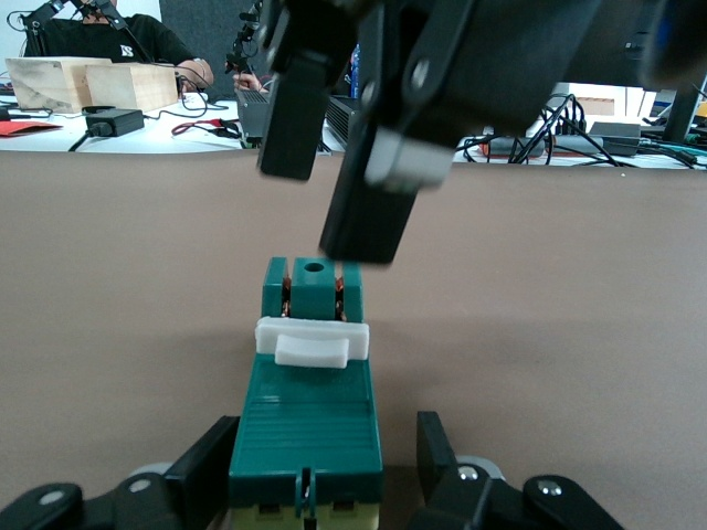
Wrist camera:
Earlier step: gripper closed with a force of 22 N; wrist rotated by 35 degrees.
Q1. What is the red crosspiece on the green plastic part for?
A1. The crosspiece is white, not red; its purpose isn't shown.

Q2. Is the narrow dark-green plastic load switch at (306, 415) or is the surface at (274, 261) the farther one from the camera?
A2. the surface at (274, 261)

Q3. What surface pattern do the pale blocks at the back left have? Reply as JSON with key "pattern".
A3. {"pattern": "wood grain"}

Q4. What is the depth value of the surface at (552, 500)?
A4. 3.9 inches

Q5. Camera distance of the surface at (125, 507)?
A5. 4.1 inches

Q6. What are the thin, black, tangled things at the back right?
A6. Cables

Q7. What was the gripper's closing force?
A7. The gripper closed with a force of 22 N.

